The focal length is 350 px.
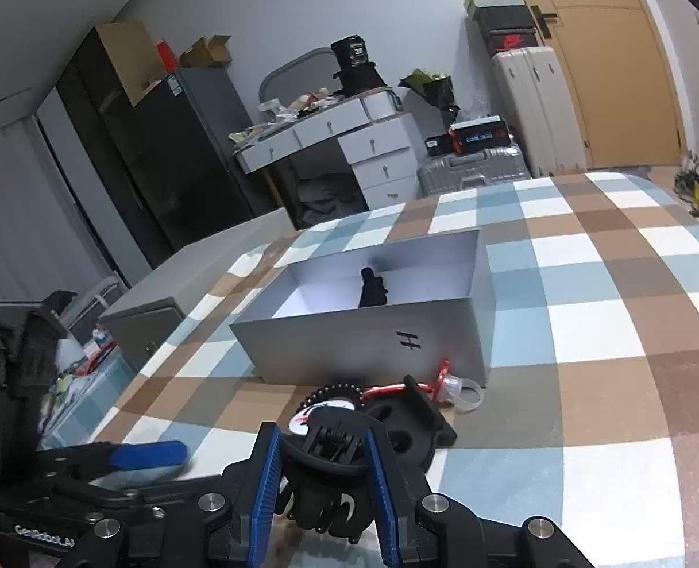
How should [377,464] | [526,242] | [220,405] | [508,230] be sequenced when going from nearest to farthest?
[377,464], [220,405], [526,242], [508,230]

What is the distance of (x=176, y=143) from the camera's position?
1967 mm

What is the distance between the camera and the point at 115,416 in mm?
336

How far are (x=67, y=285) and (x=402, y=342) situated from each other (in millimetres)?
3588

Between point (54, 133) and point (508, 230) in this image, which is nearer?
point (508, 230)

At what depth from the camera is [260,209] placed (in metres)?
2.16

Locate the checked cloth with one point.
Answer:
(632,346)

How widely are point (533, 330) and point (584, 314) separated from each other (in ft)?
0.14

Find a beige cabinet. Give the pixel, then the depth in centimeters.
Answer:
[154, 310], 56.3 centimeters

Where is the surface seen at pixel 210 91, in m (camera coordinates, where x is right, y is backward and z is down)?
(-0.845, -1.911, -1.280)

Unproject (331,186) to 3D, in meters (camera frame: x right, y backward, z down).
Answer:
(-0.101, -2.106, -0.598)

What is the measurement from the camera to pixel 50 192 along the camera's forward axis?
7.993ft

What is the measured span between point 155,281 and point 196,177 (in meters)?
1.62

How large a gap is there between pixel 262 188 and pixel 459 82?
1.38 m

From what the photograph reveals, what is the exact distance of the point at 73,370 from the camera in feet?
2.87

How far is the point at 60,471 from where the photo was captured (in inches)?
4.97

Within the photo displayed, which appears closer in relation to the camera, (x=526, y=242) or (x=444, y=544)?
(x=444, y=544)

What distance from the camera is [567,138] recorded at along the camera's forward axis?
1.29 m

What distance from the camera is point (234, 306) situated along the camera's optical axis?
0.48 m

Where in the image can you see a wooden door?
(602, 59)
